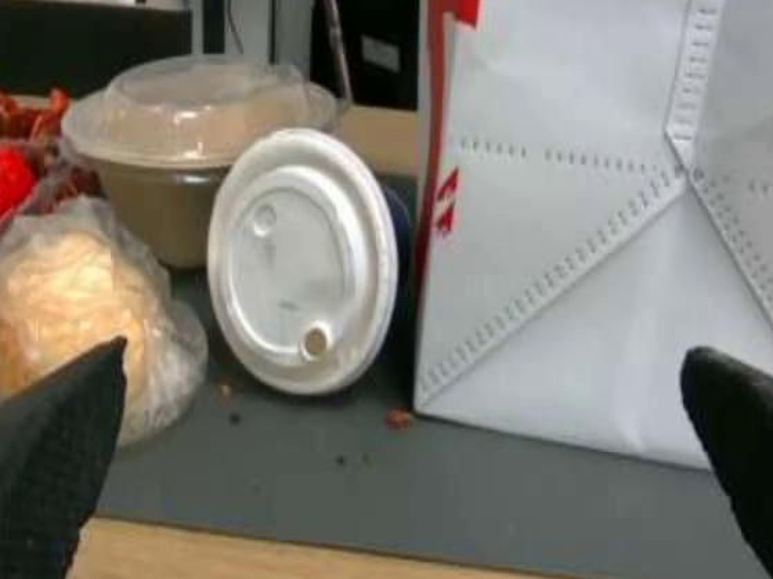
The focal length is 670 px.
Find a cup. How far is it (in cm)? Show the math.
Location: (306, 261)
Edge pixels: (206, 263), (398, 263)
Size in the image = 398 - 206 = 192 px
Actual size ~ 9.2 cm
Depth = focal length * actual size / size in the image = 670 * 9.2 / 192 = 32.1 cm
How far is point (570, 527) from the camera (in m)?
0.26
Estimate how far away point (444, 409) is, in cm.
31.2
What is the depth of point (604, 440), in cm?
30.3
